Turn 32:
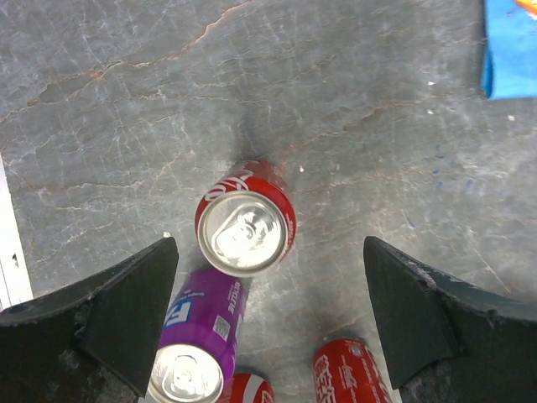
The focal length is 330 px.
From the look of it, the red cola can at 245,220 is 19.3 cm from the camera.
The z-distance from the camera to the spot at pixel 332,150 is 29.4 cm.
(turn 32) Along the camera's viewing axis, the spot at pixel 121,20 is 27.2 cm out.
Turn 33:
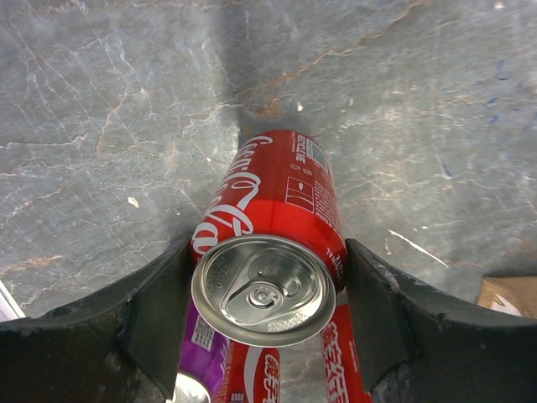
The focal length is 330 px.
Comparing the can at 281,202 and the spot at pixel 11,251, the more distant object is the spot at pixel 11,251.
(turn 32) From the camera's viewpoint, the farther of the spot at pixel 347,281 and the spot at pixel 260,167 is the spot at pixel 347,281.
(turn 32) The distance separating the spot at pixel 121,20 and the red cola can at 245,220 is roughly 21.3 cm.
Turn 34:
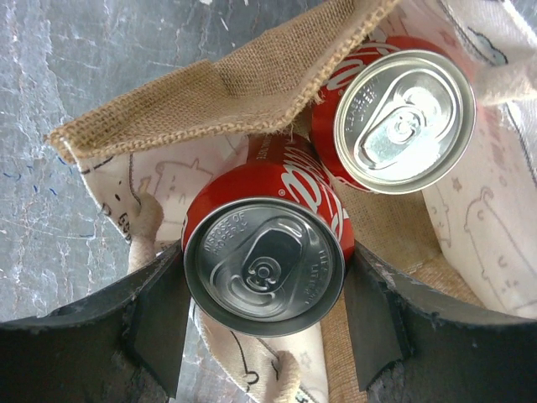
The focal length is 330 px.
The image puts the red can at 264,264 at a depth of 10.6 cm.
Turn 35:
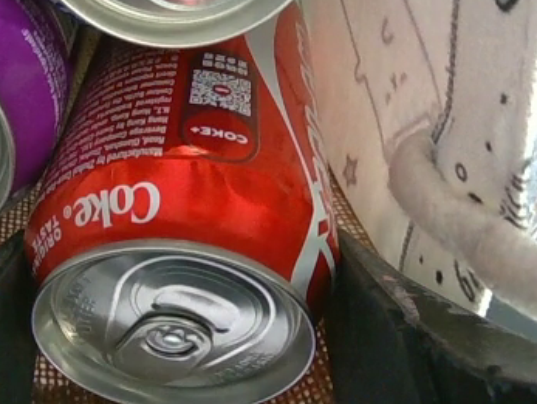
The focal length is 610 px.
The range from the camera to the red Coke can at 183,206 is 9.7 cm.
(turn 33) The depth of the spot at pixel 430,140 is 22.0 cm.
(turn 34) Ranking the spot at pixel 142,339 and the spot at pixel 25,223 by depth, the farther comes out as the spot at pixel 25,223.
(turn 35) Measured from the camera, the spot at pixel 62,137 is 11.7 cm away.
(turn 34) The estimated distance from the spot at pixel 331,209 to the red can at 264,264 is 2.9 cm.
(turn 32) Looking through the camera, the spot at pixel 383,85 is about 28.1 cm away.
